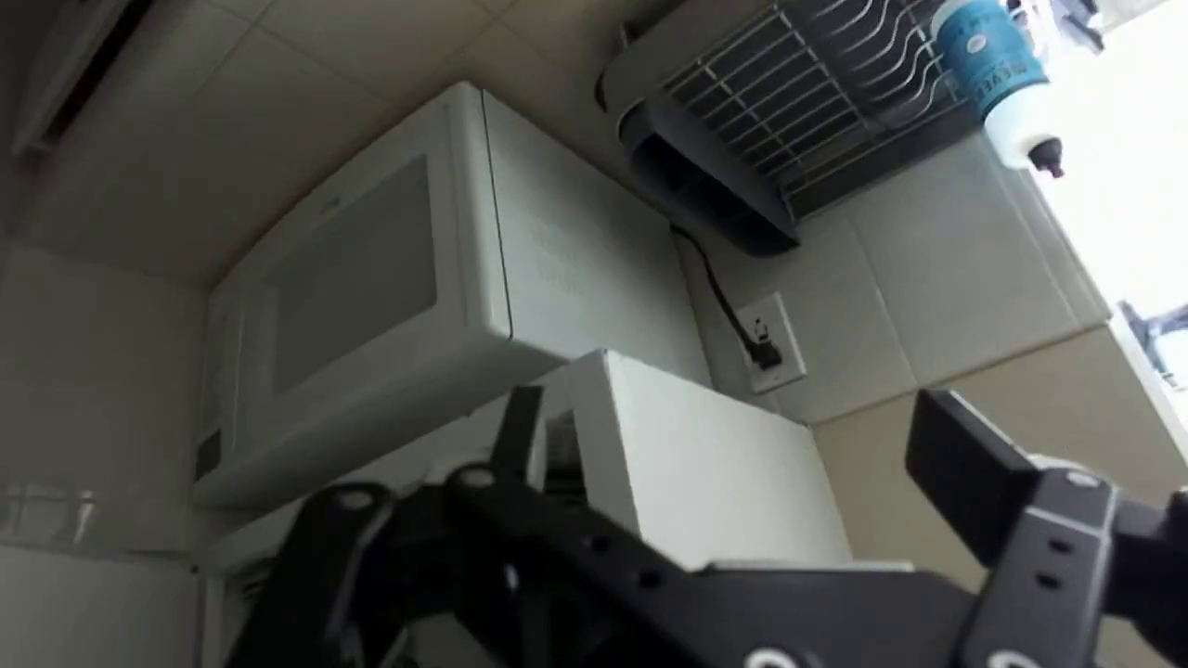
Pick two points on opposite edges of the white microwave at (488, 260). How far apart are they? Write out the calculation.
Physical span: about 61.0 cm
Endpoints: (207, 339), (656, 213)
Apparent span = sqrt((656 - 207)^2 + (339 - 213)^2) = 466 px
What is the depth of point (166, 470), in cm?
82.4
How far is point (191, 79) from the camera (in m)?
0.646
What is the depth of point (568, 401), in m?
0.496
